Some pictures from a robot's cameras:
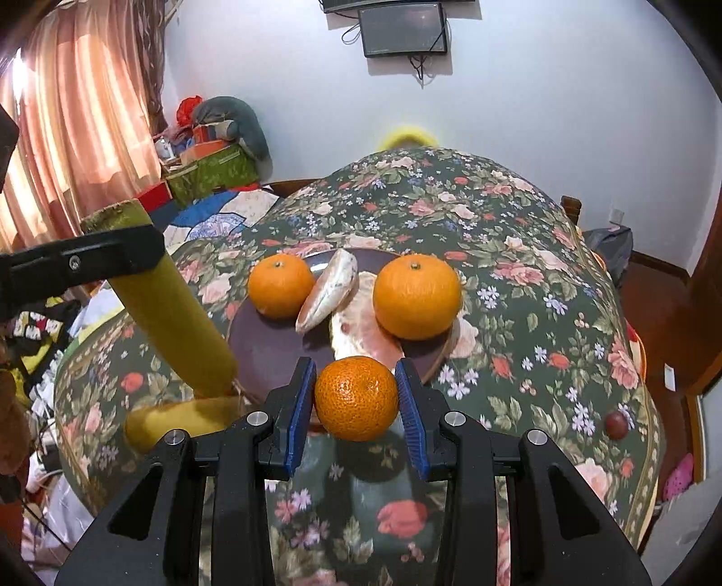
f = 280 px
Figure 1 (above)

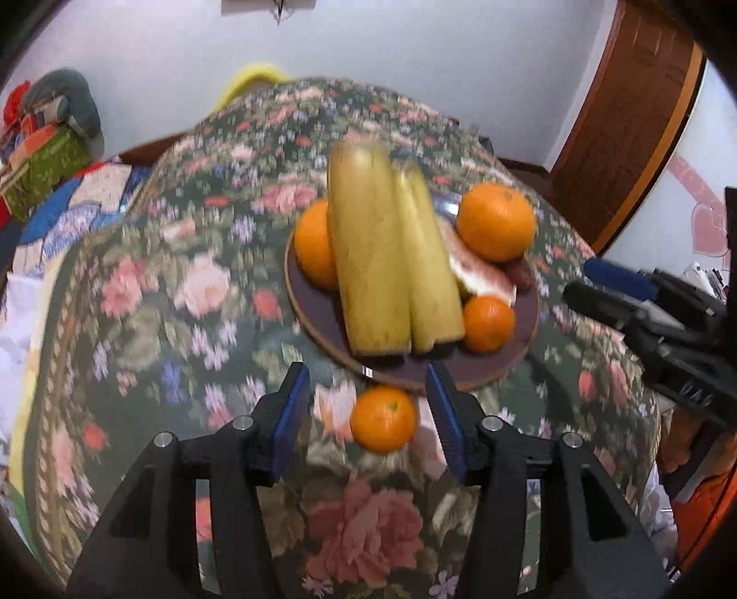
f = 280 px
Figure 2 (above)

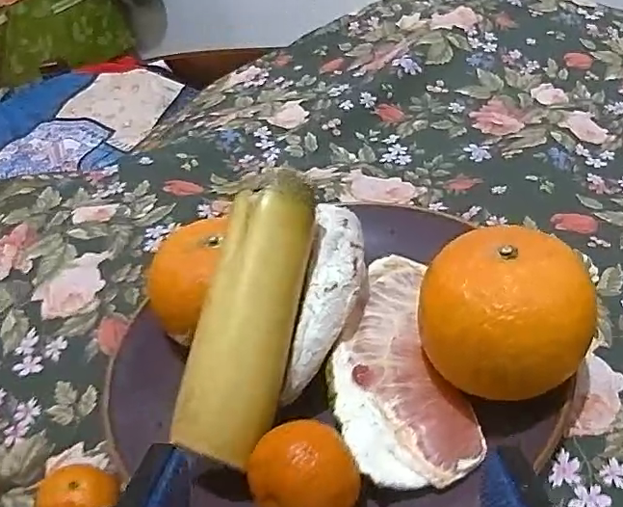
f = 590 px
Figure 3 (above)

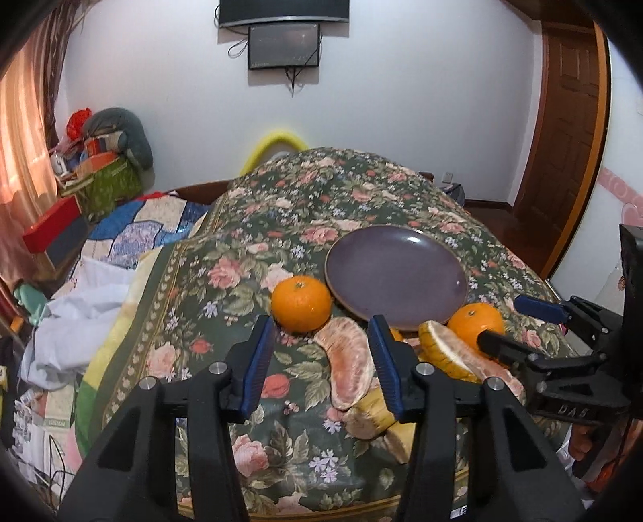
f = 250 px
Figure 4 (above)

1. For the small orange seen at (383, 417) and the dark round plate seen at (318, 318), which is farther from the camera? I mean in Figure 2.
dark round plate
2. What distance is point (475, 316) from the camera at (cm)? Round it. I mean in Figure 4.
21
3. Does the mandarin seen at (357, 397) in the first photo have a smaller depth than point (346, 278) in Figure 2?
Yes.
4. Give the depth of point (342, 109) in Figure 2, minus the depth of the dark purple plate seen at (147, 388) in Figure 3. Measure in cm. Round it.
18
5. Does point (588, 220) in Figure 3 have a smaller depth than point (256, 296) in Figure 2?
No.
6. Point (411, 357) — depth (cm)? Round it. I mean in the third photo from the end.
17
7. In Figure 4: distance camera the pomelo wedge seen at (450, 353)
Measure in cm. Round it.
17
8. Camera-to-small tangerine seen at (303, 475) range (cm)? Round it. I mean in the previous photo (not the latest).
17
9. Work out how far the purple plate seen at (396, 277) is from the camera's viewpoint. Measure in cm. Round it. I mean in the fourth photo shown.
32
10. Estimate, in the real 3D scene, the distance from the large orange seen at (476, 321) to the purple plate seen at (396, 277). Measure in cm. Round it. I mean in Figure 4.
13
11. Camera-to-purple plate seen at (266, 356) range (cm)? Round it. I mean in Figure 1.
23
